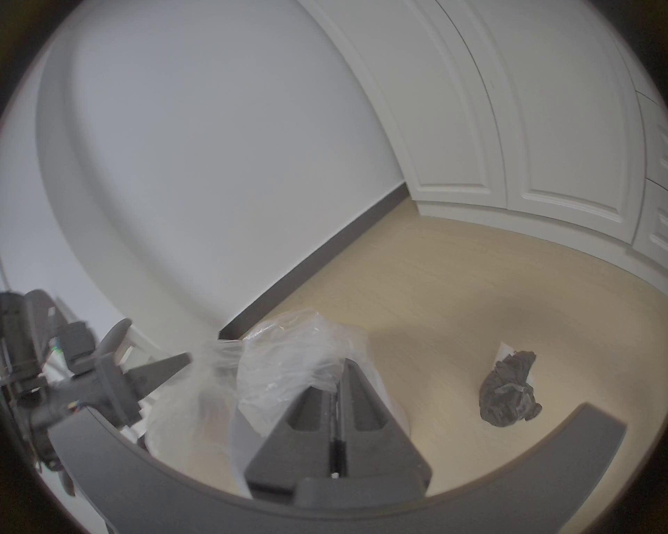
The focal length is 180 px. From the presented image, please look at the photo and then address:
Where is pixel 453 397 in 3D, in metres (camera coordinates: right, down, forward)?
(0.227, 0.247, 0.255)

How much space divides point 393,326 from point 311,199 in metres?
0.597

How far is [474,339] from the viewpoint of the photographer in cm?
31.2

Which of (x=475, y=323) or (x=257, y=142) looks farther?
(x=257, y=142)

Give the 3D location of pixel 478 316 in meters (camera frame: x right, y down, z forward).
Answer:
(0.336, 0.115, 0.339)

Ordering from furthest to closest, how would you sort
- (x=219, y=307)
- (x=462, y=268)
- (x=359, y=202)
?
(x=359, y=202)
(x=219, y=307)
(x=462, y=268)

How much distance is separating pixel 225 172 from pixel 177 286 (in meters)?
0.497

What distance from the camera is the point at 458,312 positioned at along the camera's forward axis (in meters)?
0.376

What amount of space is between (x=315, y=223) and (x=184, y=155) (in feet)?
1.989

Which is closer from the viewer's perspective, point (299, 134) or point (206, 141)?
point (206, 141)

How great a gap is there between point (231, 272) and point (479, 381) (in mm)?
854

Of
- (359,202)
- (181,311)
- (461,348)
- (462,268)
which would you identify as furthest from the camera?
(359,202)

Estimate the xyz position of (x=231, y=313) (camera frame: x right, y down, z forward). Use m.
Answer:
(-0.465, 0.209, 0.734)

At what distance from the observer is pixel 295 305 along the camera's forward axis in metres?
0.751

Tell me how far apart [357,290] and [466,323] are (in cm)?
36.4

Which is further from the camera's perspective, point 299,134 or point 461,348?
point 299,134

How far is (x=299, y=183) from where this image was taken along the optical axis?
0.701 metres

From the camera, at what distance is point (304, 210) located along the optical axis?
746 mm

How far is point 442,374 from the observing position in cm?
29.9

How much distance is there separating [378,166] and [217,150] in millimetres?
737

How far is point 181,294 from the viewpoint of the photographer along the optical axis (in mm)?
608

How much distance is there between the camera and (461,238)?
540mm

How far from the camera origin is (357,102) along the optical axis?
0.670m
